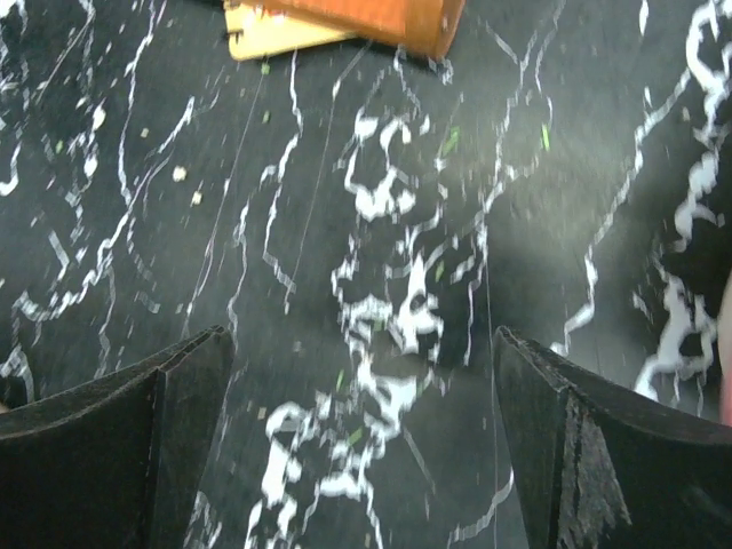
Which sits further from the lens, the point at (548, 414) or the point at (430, 64)? Reply in plain English.

Of the point at (430, 64) and the point at (548, 414), the more distant from the viewpoint is the point at (430, 64).

Which is closer to where the photo was taken from, the point at (534, 95) or the point at (270, 309)? Reply in plain English.

Depth-wise, of the point at (534, 95) and the point at (270, 309), the nearer is the point at (534, 95).

Camera distance of the point at (677, 110) in inches? Reply in plain English.

The point at (677, 110) appears at a camera distance of 6.8in.

In this image, is the point at (363, 292) over 12in away from the camera? True or false?

False.

Give the depth of the point at (363, 367) relative to the camera. (Unit: inches) Reply in plain English.

Measured from the camera, the point at (363, 367) is 8.5in away.

